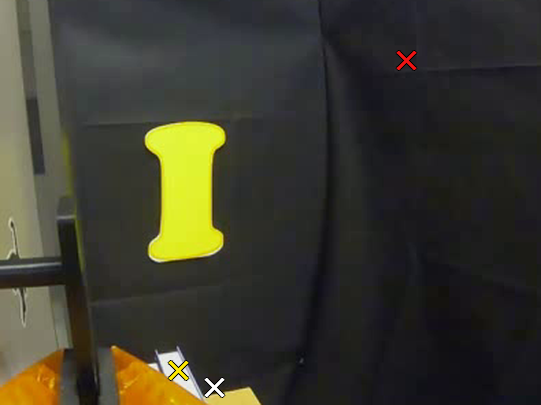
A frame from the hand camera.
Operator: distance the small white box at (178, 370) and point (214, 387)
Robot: I'd say 57.4 centimeters.
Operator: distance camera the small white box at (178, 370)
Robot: About 54.3 centimeters.
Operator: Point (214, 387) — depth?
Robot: 104.3 centimeters, roughly.
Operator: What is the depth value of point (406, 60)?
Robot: Close to 81.8 centimeters.
